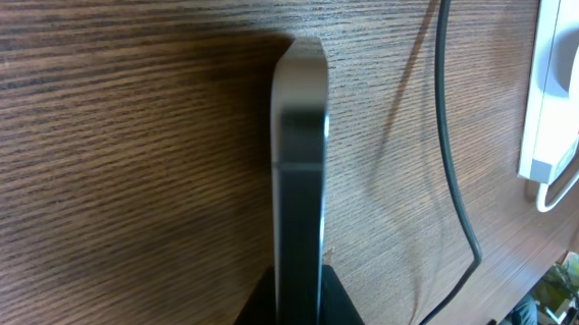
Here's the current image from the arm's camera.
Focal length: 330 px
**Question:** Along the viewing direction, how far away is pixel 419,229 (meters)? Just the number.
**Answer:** 0.21

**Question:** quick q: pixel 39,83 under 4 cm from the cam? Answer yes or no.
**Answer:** No

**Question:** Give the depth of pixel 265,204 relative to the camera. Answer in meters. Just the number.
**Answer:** 0.12

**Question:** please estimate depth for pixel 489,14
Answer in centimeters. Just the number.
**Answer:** 16

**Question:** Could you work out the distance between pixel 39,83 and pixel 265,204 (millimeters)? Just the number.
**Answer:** 75

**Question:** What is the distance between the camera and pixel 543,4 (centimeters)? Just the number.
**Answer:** 18

